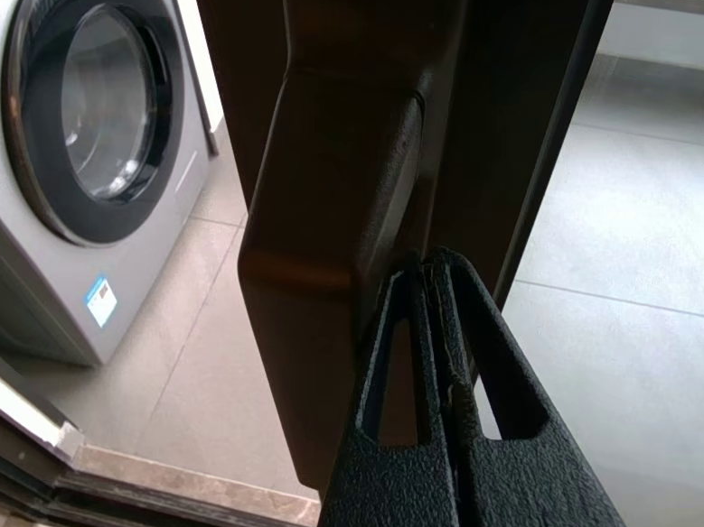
how far the spot at pixel 202,487 from the spot at pixel 109,490
Give it in cm. Reply in plain English.
Looks like 17.0 cm.
What distance separates the spot at pixel 633,105 from the spot at pixel 79,408 (cm)? Reply in plain English.
Straight line: 177.9 cm.
What is the distance between the camera and the spot at pixel 674,69 (cm)? Reply in plain English.
Somewhere near 190.7 cm.
The spot at pixel 14,200 and the spot at pixel 674,69: distance (cm)? Reply in plain English.
Close to 195.7 cm.
